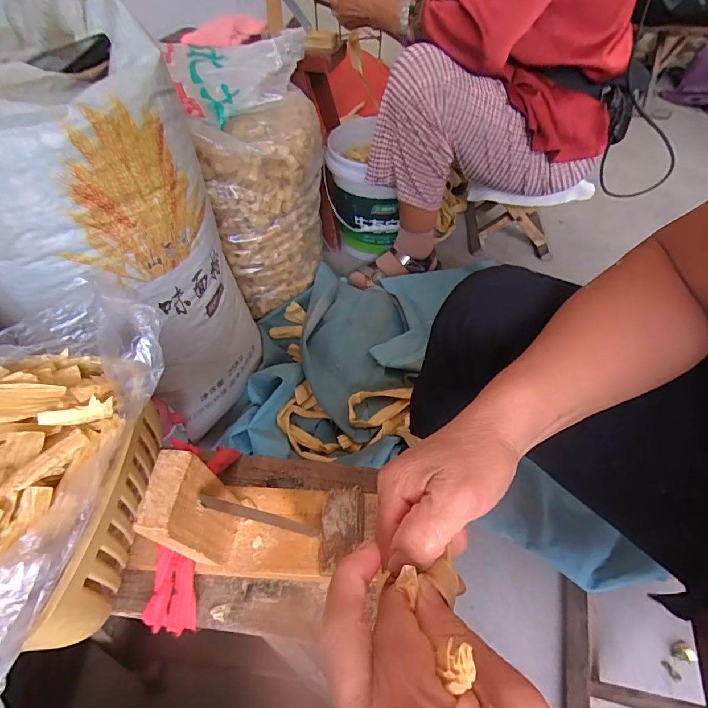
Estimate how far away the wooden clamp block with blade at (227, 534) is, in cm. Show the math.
Edges: (141, 501), (342, 557)
Real size: about 13.3 cm
Size in the image = sqrt((342 - 141)^2 + (557 - 501)^2) = 209 px
Focal length: about 410 px
Distance from the camera = focal length * real size / size in the image = 410 * 13.3 / 209 = 26.1 cm
